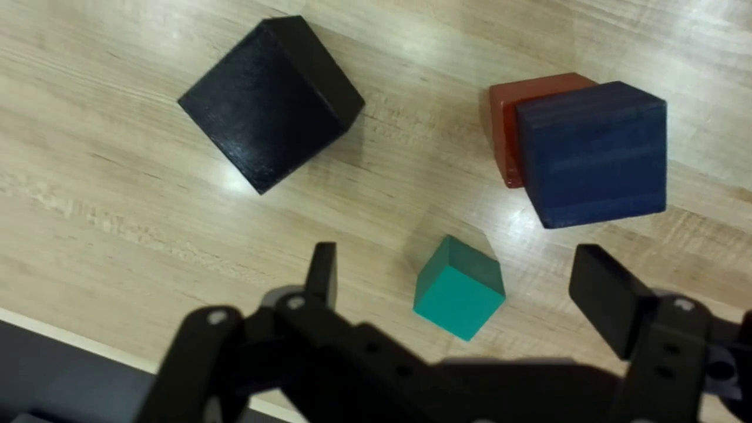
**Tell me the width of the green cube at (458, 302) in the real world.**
6.0 cm.

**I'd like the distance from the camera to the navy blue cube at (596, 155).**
18.0 cm.

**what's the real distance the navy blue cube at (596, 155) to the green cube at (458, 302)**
13.5 cm.

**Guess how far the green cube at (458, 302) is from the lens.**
28.0 cm.

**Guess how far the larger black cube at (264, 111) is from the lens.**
21.9 cm.

